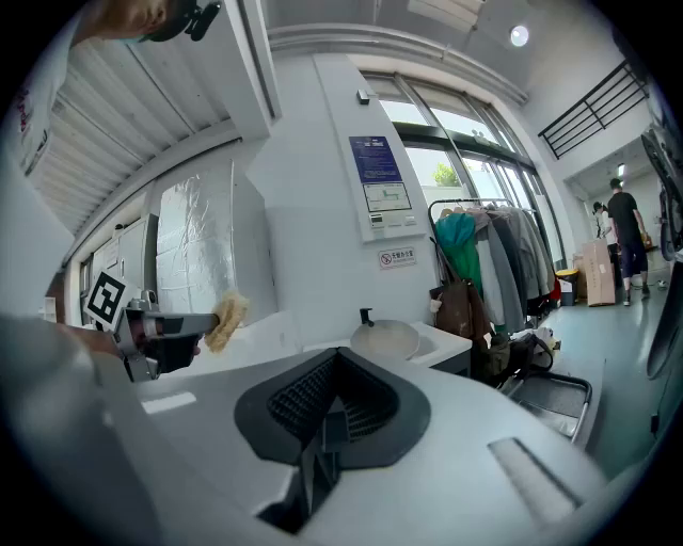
Checking: how far is the spot at (x=445, y=369) from my camera right now? Use cm.
49.9

How much is the distance from the sink at (x=385, y=339) to the spot at (x=383, y=279)? Use cm.
35.0

Is the spot at (x=200, y=260) further away from the camera than the sponge at (x=226, y=320)?
yep

